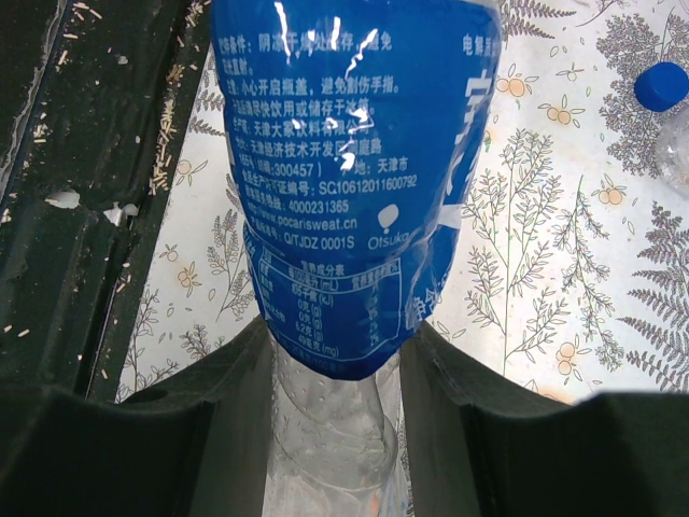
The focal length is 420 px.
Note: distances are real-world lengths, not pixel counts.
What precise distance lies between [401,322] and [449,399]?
0.016 meters

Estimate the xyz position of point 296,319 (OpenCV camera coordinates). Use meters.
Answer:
(-0.009, 0.010, 0.079)

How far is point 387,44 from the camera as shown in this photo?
0.198ft

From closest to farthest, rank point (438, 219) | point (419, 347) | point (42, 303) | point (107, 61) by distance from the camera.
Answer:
point (438, 219) < point (419, 347) < point (42, 303) < point (107, 61)

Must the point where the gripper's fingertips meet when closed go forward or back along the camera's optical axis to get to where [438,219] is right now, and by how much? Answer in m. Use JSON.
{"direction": "back", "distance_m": 0.064}

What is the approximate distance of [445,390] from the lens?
80 mm

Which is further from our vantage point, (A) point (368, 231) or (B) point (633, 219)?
(B) point (633, 219)

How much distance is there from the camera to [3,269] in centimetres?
22.5

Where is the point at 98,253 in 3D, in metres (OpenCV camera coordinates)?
(-0.137, -0.005, 0.234)

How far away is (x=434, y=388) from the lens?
3.47 inches

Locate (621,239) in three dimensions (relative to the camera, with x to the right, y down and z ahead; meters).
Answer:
(0.175, -0.015, 0.265)

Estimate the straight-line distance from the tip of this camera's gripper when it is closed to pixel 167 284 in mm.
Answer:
125

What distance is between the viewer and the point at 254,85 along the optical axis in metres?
0.062

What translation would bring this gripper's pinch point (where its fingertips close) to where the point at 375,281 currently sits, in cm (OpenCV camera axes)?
(0.7, -1.6, -7.5)

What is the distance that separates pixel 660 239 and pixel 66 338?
14.10 inches

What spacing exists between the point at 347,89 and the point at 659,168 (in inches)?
11.89

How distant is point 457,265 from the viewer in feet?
0.820

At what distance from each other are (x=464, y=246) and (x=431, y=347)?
0.159 metres

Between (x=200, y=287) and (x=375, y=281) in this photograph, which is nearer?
(x=375, y=281)

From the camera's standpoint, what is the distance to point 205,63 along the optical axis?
27.1 centimetres

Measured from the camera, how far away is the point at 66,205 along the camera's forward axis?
23.5 cm

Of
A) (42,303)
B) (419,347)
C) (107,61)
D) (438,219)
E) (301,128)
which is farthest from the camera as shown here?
(107,61)

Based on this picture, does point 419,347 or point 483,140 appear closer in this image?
point 419,347

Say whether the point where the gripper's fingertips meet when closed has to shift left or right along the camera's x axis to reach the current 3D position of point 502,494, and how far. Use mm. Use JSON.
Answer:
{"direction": "right", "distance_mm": 24}

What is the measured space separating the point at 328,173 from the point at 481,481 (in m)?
0.051

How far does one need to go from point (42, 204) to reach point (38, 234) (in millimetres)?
17

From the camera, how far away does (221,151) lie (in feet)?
0.808
